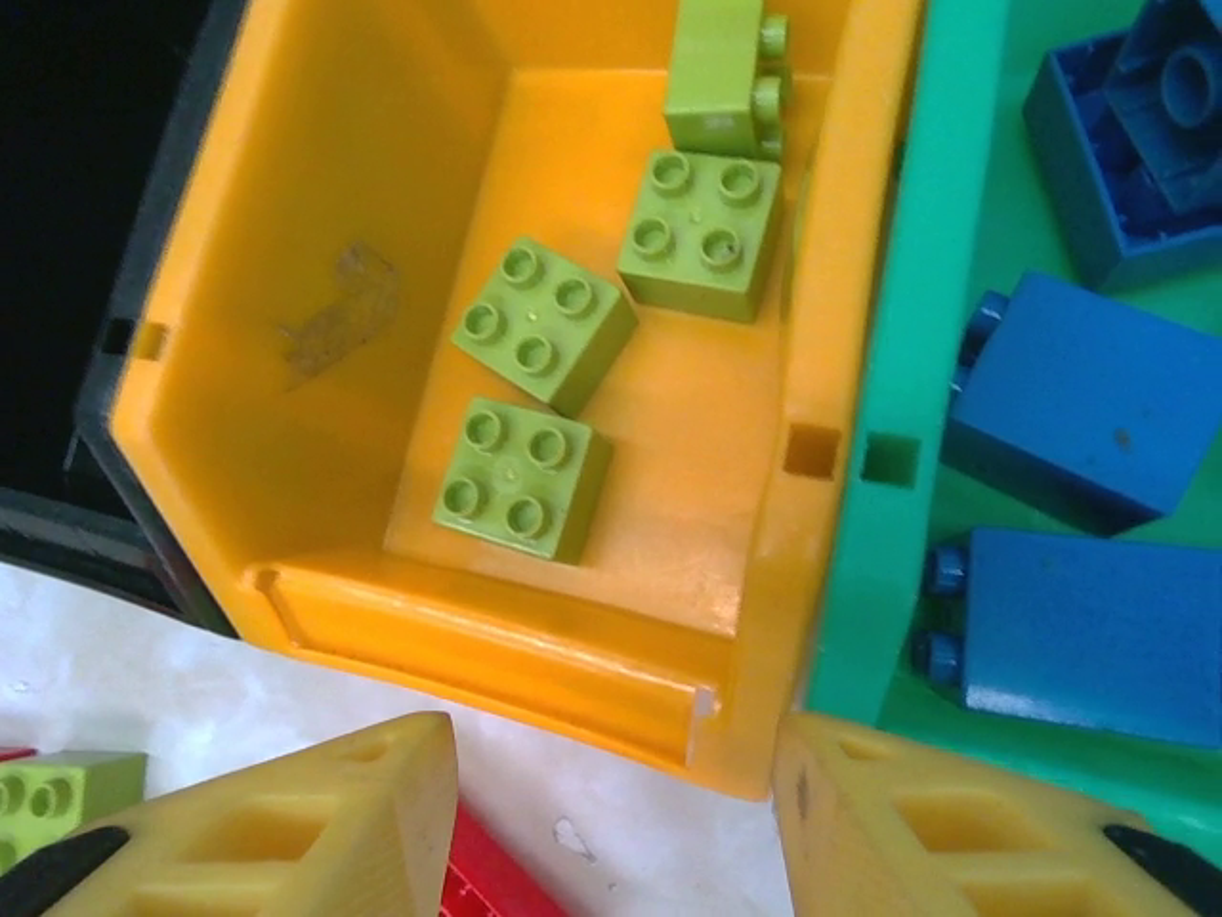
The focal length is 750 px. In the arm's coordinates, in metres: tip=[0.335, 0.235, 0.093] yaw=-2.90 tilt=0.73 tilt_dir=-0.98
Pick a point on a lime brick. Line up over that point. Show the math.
Lime brick: at (527, 469)
Going straight down, the gripper lands at: (681, 718)
Error right in the image ~ -0.037 m
Error up in the image ~ 0.050 m
Image right, in the arm's axes = (cos(yaw), sin(yaw)) = (cos(-2.90), sin(-2.90)) = (-0.971, -0.239)
Image up, in the arm's axes = (-sin(yaw), cos(yaw)) = (0.239, -0.971)
Move = error right * image right + error up * image up = -0.037 * (-0.971, -0.239) + 0.050 * (0.239, -0.971) = (0.048, -0.040) m
New position = tip + move = (0.335, 0.235) + (0.048, -0.040) = (0.383, 0.195) m
Distance to move = sqrt(0.048**2 + (-0.040)**2) = 0.062 m
Lined up already (within 0.02 m)? 0.062 >= 0.02, so no
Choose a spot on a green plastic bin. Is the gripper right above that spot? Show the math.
Green plastic bin: at (927, 300)
Going straight down, the gripper lands at: (681, 718)
Error right in the image ~ 0.042 m
Error up in the image ~ 0.056 m
Image right, in the arm's axes = (cos(yaw), sin(yaw)) = (cos(-2.90), sin(-2.90)) = (-0.971, -0.239)
Image up, in the arm's axes = (-sin(yaw), cos(yaw)) = (0.239, -0.971)
Move = error right * image right + error up * image up = 0.042 * (-0.971, -0.239) + 0.056 * (0.239, -0.971) = (-0.027, -0.064) m
New position = tip + move = (0.335, 0.235) + (-0.027, -0.064) = (0.308, 0.171) m
Distance to move = sqrt((-0.027)**2 + (-0.064)**2) = 0.069 m
Lined up (within 0.02 m)? 0.069 >= 0.02, so no
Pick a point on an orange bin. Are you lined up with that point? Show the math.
Orange bin: at (392, 138)
Going straight down, the gripper lands at: (681, 718)
Error right in the image ~ -0.064 m
Error up in the image ~ 0.127 m
Image right, in the arm's axes = (cos(yaw), sin(yaw)) = (cos(-2.90), sin(-2.90)) = (-0.971, -0.239)
Image up, in the arm's axes = (-sin(yaw), cos(yaw)) = (0.239, -0.971)
Move = error right * image right + error up * image up = -0.064 * (-0.971, -0.239) + 0.127 * (0.239, -0.971) = (0.092, -0.108) m
New position = tip + move = (0.335, 0.235) + (0.092, -0.108) = (0.427, 0.127) m
Distance to move = sqrt(0.092**2 + (-0.108)**2) = 0.142 m
Lined up (within 0.02 m)? 0.142 >= 0.02, so no
